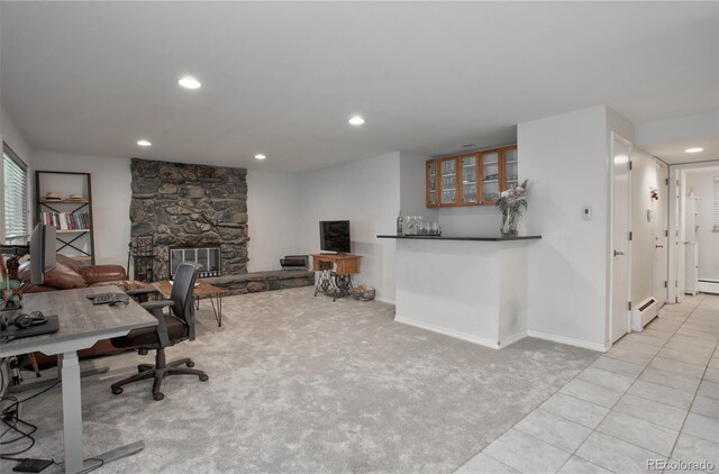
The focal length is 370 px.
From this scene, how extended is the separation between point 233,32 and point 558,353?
3.64 metres

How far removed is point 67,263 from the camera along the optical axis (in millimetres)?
4301

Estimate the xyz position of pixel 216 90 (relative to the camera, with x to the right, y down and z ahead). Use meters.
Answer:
(-1.15, -1.18, 2.96)

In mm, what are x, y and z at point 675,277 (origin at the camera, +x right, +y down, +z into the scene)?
(4649, 603, 5418)

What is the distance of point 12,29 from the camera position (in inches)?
80.4

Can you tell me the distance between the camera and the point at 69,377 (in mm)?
1760

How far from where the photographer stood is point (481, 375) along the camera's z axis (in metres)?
2.91

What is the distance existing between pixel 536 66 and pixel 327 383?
2.73m

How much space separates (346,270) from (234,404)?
3.55m

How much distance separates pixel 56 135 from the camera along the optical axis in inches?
173

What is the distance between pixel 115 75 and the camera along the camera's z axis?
105 inches

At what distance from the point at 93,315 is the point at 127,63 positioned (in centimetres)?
165

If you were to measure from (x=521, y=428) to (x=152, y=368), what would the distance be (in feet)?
8.77

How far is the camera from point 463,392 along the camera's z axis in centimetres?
262

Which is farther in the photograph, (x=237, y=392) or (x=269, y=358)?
(x=269, y=358)

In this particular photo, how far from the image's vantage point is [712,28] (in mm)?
2066

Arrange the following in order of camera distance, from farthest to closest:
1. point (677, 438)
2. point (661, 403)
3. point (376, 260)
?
point (376, 260) → point (661, 403) → point (677, 438)

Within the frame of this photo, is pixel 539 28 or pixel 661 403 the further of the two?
pixel 661 403

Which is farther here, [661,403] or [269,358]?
[269,358]

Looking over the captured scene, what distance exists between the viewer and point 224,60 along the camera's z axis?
7.91ft

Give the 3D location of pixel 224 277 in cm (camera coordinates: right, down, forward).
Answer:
(-235, 71, 639)

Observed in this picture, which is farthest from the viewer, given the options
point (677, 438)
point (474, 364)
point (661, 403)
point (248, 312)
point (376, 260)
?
point (376, 260)

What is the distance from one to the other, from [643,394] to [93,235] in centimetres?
689
